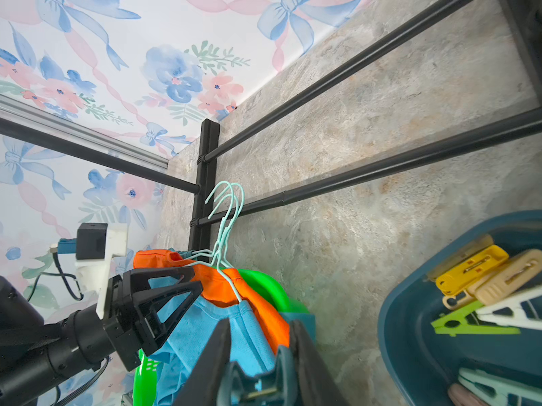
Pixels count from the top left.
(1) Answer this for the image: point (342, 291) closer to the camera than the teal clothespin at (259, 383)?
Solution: No.
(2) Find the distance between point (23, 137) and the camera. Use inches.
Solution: 13.4 in.
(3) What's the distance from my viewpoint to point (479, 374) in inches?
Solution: 7.5 in.
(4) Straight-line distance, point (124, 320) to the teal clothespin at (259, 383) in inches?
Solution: 9.0 in.
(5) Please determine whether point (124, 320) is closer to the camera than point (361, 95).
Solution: Yes.
